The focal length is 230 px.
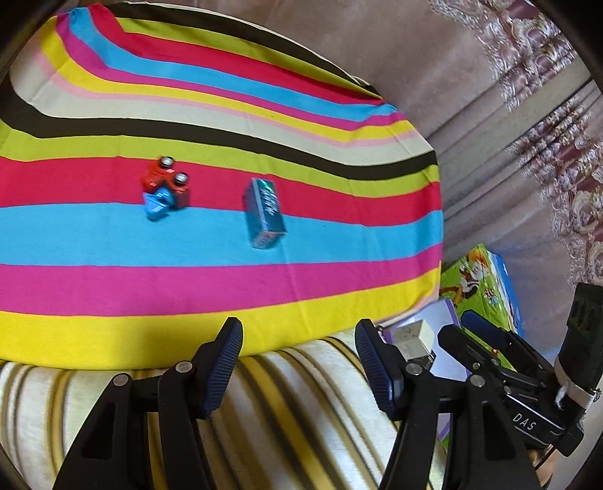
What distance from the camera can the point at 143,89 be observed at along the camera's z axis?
240 mm

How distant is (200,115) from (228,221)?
20.4 centimetres

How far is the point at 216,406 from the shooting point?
7.1cm

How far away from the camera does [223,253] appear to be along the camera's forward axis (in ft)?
0.695

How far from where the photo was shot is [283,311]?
8.68 inches

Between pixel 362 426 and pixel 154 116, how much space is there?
0.416 meters

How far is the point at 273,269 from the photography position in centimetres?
23.6

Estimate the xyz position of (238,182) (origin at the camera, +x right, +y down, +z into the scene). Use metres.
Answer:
(-0.071, -0.093, 0.262)

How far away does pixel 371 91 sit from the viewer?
1.706 ft

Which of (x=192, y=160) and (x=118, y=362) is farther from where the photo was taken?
(x=192, y=160)

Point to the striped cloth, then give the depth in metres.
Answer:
[112, 234], 0.155 metres

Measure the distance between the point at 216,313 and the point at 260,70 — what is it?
0.538m

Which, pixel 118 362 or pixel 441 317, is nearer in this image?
pixel 118 362

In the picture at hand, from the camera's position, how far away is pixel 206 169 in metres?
0.244

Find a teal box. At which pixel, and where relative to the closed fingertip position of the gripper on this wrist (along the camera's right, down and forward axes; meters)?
(263, 212), offset (-0.032, -0.081, 0.089)

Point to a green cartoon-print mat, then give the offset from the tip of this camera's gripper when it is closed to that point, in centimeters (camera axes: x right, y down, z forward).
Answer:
[482, 271], offset (60.5, 0.1, 45.4)

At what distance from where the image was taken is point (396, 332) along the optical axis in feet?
1.354

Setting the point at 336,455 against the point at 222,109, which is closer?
the point at 336,455

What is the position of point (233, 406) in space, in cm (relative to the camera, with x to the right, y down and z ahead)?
(-4.0, 9.1, 12.2)
